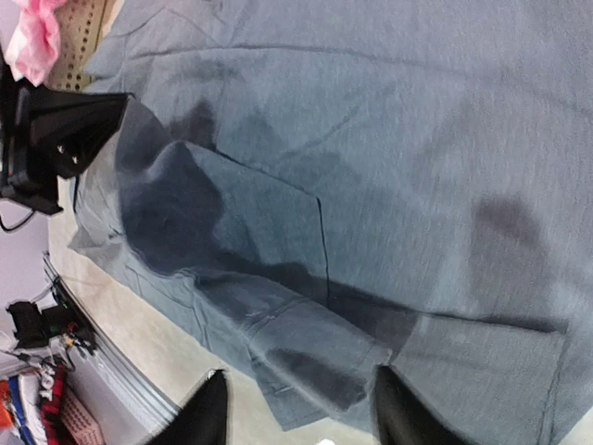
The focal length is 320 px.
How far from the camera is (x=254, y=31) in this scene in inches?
8.35

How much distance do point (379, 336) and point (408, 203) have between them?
3.31 inches

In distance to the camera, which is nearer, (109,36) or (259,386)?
(259,386)

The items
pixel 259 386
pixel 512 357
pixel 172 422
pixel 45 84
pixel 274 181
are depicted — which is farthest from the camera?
pixel 45 84

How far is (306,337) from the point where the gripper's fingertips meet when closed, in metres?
0.071

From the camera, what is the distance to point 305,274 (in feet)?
0.675

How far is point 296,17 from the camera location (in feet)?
0.635

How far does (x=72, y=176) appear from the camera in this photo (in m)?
0.206

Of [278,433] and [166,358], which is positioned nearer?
[278,433]

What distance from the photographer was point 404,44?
0.160 meters

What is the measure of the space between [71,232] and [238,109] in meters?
0.427

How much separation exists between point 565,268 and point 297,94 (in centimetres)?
19.2

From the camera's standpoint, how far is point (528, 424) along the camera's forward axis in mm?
135

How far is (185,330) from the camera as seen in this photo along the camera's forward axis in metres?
0.283

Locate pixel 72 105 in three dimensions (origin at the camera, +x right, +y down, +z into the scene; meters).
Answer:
(-0.155, -0.080, 0.169)

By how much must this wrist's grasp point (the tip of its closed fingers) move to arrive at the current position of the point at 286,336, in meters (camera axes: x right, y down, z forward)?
(-0.007, 0.009, 0.071)

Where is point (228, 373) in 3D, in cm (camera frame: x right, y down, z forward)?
(-6.6, 14.4, 27.2)

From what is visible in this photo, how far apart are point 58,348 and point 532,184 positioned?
96.3cm

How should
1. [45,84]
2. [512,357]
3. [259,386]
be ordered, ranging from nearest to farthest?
[512,357]
[259,386]
[45,84]

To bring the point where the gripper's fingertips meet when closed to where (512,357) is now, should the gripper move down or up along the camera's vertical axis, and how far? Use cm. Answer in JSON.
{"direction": "down", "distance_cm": 2.6}

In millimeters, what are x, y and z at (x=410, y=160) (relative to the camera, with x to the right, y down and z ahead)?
(62, -33, 166)

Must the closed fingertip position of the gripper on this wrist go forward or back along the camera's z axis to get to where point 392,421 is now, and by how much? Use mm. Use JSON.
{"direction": "back", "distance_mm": 24}

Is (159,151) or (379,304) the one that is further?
(159,151)

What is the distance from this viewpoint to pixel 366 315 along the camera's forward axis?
0.187 metres

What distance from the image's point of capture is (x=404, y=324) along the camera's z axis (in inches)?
6.90

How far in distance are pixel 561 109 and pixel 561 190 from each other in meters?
0.043

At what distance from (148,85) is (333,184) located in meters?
0.233
